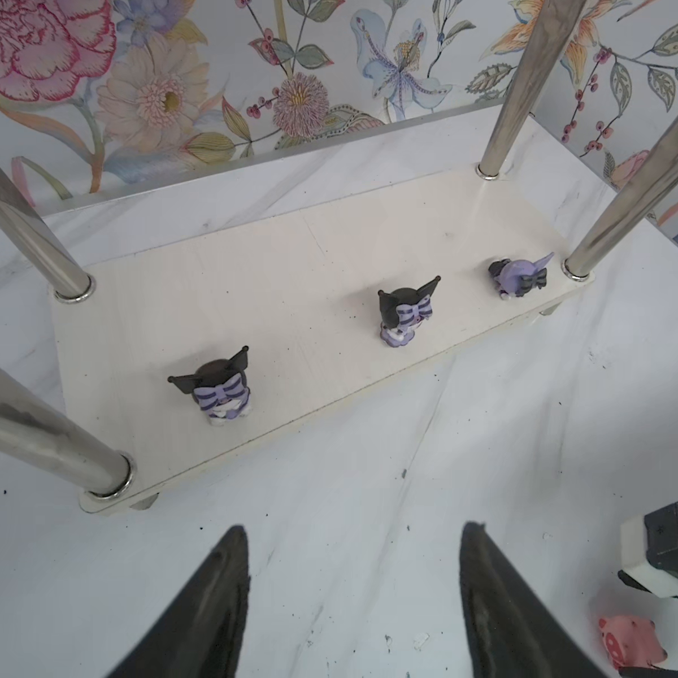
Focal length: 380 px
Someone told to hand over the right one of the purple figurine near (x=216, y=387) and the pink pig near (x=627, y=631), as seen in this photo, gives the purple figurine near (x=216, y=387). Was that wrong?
Yes.
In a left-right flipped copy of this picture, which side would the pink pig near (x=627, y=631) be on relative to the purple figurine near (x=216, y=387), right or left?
Left.
